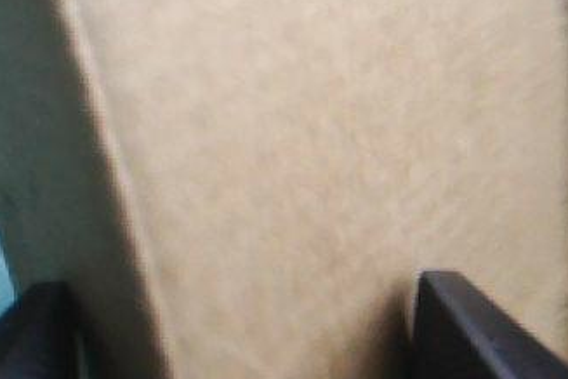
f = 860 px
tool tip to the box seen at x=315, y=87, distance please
1.5 in.
